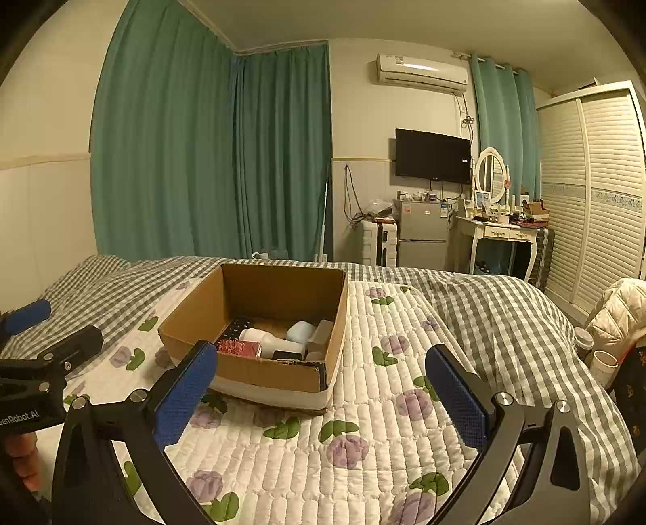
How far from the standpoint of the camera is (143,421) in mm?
49

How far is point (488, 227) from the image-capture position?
1.624 m

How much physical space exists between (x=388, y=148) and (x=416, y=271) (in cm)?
178.7

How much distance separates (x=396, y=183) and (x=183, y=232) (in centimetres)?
175.5

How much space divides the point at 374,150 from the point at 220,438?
88.53 inches

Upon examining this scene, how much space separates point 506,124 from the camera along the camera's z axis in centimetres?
162.3

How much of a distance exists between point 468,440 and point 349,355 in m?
0.308

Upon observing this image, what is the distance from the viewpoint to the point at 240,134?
2.044 m

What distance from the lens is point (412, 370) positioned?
303 mm

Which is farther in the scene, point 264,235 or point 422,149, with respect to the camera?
point 264,235

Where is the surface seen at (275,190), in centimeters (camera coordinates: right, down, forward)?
(-44.2, -75.4, 222.9)

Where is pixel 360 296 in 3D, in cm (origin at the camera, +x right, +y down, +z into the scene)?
(7.7, 5.2, 50.2)

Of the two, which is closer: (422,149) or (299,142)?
(422,149)

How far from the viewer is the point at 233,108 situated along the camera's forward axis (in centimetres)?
193.8

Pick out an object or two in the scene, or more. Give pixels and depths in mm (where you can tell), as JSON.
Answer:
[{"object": "white jacket", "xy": [618, 311]}, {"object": "fridge", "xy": [422, 234], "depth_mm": 1798}]

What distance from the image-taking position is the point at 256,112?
2.013 m

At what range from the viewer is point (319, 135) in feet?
6.756
